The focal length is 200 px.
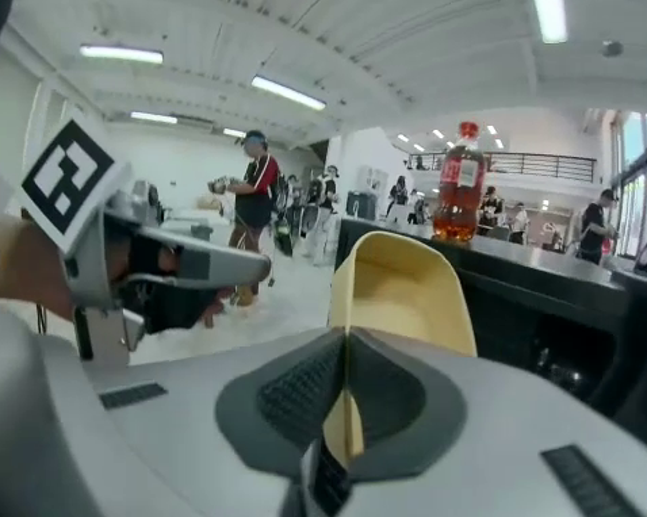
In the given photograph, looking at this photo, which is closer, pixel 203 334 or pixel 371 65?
pixel 203 334

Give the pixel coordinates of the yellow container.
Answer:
[404,286]

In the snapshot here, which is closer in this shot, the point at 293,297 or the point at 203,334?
the point at 203,334

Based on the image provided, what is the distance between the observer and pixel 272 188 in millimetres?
1751

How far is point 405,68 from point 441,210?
2.70 m

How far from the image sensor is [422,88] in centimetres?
197.2

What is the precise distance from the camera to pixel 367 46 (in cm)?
143.7

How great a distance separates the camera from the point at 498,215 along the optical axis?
2.84 m

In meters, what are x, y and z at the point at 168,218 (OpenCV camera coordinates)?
(-1.367, -0.304, 1.569)

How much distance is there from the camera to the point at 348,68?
180.2 cm

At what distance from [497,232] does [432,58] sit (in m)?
2.61

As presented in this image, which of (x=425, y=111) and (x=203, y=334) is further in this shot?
(x=425, y=111)

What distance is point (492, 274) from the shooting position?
156mm

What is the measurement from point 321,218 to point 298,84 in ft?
7.05

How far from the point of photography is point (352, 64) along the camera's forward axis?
5.727 ft

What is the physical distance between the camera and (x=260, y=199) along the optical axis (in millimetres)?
1714

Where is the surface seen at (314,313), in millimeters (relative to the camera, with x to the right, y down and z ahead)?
(-88, 531, 1979)

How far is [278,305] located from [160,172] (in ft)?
17.46

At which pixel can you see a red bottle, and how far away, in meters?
(459, 194), 0.216 meters
